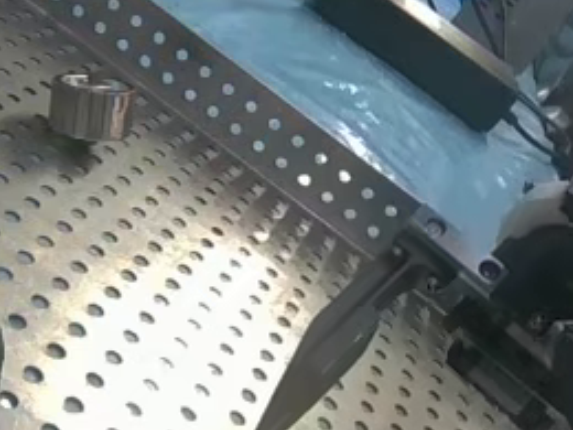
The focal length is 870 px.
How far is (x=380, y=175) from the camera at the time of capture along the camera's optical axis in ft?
1.468

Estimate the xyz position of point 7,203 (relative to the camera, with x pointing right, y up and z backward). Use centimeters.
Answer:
(-9.8, 0.4, -29.3)

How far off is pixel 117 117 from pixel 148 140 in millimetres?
54

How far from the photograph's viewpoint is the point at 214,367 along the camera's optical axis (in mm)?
295

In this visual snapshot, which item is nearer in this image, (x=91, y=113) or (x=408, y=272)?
(x=408, y=272)

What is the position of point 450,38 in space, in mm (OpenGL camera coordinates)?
(149, 164, -844)

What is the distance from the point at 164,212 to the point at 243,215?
0.053m

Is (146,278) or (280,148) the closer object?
(146,278)

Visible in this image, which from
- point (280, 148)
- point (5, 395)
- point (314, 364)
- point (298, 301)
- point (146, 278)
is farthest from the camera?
point (280, 148)

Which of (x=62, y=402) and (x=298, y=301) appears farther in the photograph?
(x=298, y=301)

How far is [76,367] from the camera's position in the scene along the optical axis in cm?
25.0

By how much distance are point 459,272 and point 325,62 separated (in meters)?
0.474

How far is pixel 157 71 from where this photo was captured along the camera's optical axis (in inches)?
17.67

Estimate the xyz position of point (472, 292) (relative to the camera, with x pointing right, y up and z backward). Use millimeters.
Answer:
(51, -22, -248)

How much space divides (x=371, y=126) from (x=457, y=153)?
0.397 ft

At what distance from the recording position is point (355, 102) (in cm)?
66.6

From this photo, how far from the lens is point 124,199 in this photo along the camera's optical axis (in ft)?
1.132

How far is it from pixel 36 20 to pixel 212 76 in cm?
9.4

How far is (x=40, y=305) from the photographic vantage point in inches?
10.36

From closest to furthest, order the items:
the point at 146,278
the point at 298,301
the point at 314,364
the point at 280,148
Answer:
1. the point at 314,364
2. the point at 146,278
3. the point at 298,301
4. the point at 280,148

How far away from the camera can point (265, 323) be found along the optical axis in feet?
1.108

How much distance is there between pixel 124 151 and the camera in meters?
0.377

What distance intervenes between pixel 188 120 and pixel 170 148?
1.74 inches
